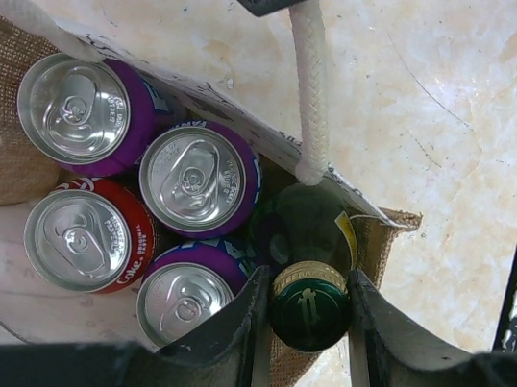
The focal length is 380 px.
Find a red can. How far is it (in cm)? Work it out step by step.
Position in the image: (91, 234)
Endpoints: (52, 192), (129, 284)
Apparent size = sqrt((129 - 52)^2 + (284 - 192)^2) = 120 px
Physical size: about 6.0 cm
Depth = focal length * physical size / apparent size = 380 * 6.0 / 120 = 19.0 cm
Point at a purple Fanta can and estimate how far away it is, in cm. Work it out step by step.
Position in the image: (201, 173)
Endpoints: (159, 137), (243, 221)
Apparent size = sqrt((243 - 159)^2 + (221 - 137)^2) = 119 px
Physical size: about 5.9 cm
Depth = focal length * physical size / apparent size = 380 * 5.9 / 119 = 18.8 cm
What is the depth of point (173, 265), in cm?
19.5
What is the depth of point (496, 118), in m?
0.313
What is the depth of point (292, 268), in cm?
13.4
